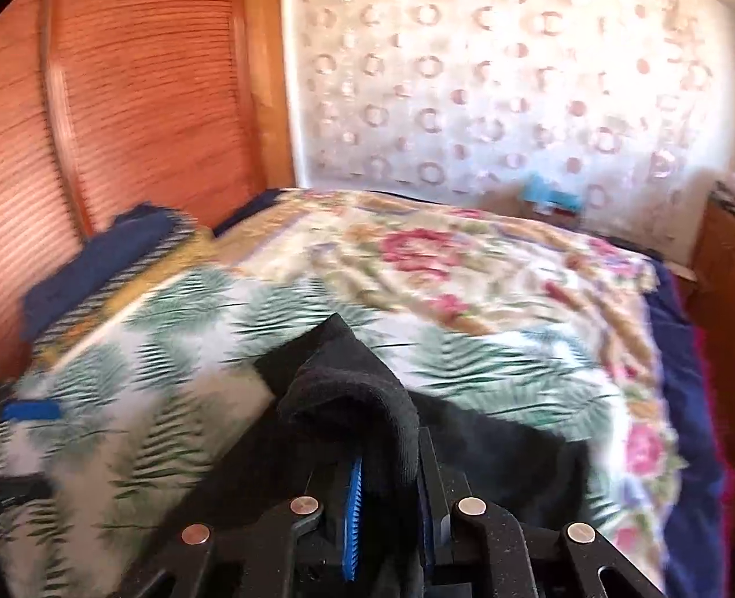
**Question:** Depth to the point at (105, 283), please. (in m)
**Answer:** 0.374 m

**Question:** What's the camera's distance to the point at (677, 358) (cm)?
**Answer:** 58.8 cm

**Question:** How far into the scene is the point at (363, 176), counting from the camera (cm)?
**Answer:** 200.5 cm

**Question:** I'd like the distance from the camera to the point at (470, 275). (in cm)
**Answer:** 88.2 cm

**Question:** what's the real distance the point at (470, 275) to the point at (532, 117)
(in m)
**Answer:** 1.099 m

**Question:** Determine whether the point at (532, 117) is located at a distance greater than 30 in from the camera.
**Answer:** Yes

